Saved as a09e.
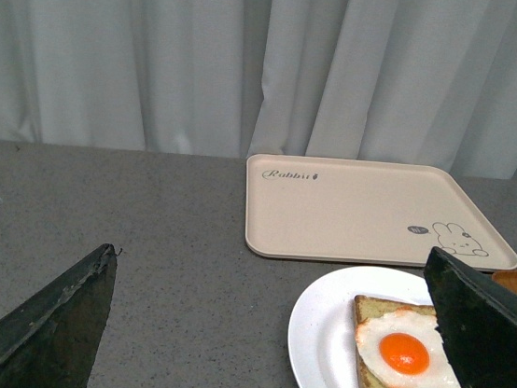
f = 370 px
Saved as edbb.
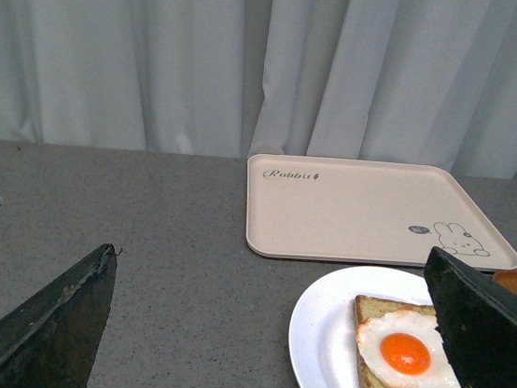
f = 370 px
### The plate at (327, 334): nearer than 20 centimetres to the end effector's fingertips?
No

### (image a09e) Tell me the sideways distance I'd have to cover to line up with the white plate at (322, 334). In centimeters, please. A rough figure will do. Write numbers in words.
Eight centimetres to the right

